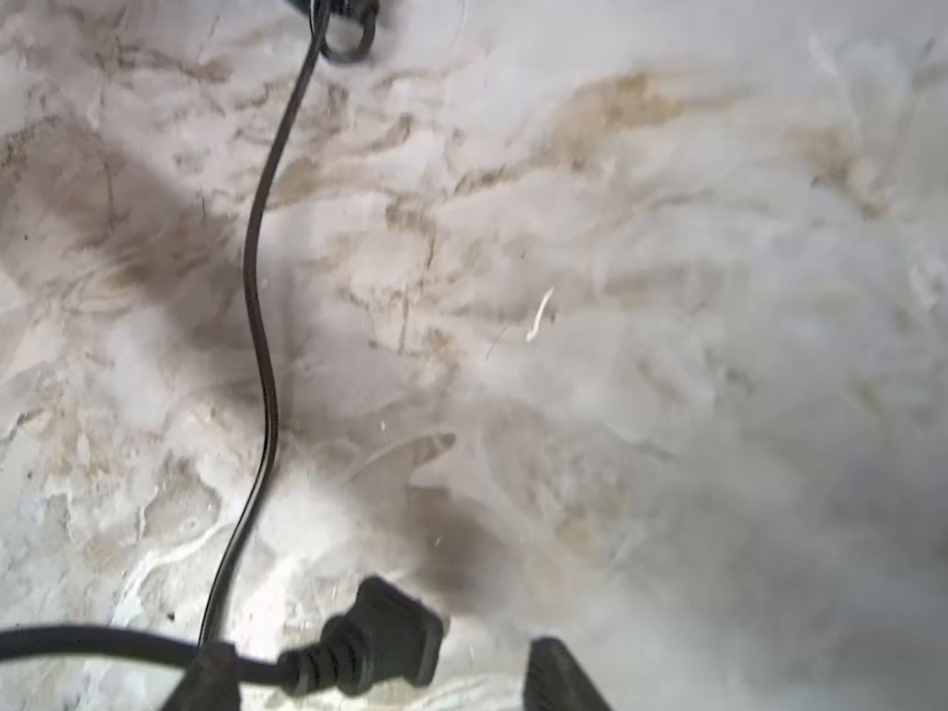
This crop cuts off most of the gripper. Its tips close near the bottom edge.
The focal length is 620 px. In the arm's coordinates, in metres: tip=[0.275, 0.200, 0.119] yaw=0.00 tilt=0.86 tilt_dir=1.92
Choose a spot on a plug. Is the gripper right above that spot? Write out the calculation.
Plug: pixel (381, 640)
Going straight down, the gripper lands at: (513, 613)
Gap right in the picture ≈ -0.027 m
Gap up in the picture ≈ -0.004 m
Picture right, in the arm's axes = (cos(yaw), sin(yaw)) = (cos(0.00), sin(0.00)) = (1.000, 0.000)
Picture up, in the arm's axes = (-sin(yaw), cos(yaw)) = (0.000, 1.000)
Move = gap right × picture right + gap up × picture up = -0.027 × (1.000, 0.000) + (-0.004) × (0.000, 1.000) = (-0.027, -0.004) m
New position = tip + move = (0.275, 0.200) + (-0.027, -0.004) = (0.248, 0.196) m
Distance to move = √((-0.027)² + (-0.004)²) = 0.027 m
Lined up (within 0.02 m)? 0.027 ≥ 0.02, so no
